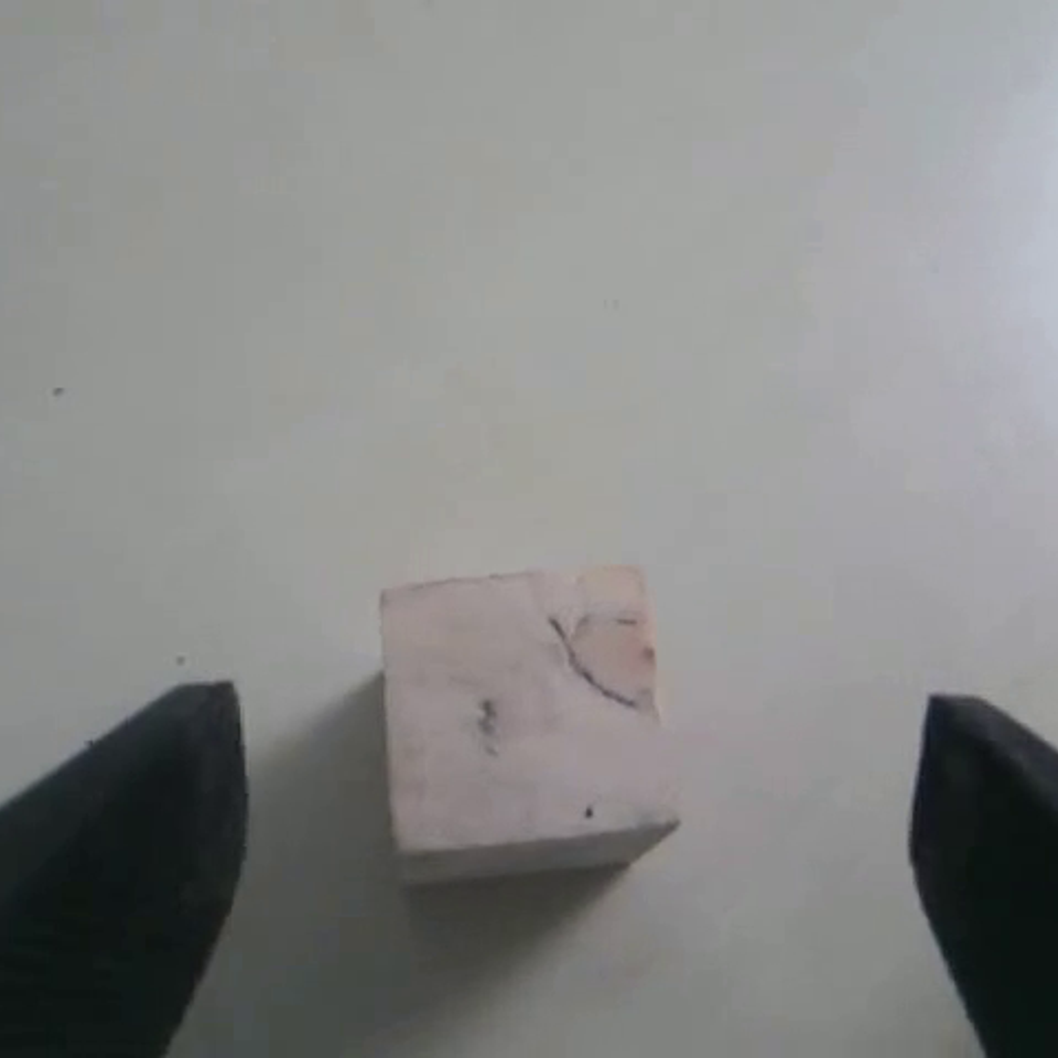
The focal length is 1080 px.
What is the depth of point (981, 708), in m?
0.11
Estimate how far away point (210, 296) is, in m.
0.23
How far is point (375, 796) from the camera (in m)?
0.19
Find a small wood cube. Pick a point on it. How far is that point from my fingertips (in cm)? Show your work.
Where the fingertips would meet: pixel (597, 770), depth ≈ 12.0 cm
Small wood cube: pixel (525, 732), depth ≈ 14.6 cm
Forward = object depth - fingertip depth = 14.6 - 12.0 = 2.6 cm
Right of the fingertips ≈ -0.9 cm
Down from the fingertips ≈ 0.2 cm
Straight-line distance = sqrt(forward^2 + right^2 + down^2) = sqrt(2.6^2 + (-0.9)^2 + 0.2^2) = 2.8 cm
